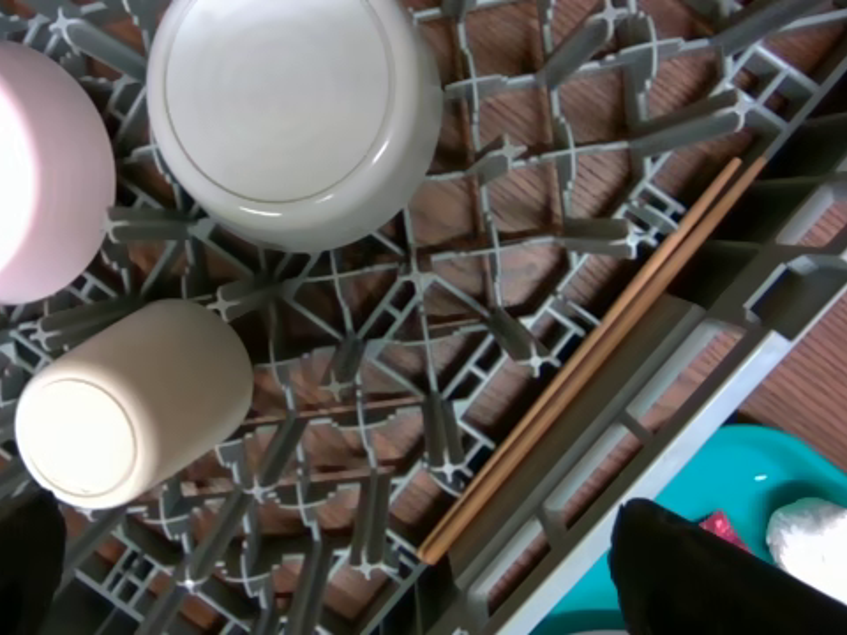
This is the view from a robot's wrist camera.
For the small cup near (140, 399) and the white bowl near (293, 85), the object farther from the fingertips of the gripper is the white bowl.
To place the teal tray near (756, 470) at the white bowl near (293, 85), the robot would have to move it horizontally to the left in the image.
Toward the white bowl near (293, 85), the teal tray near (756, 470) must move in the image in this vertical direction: up.
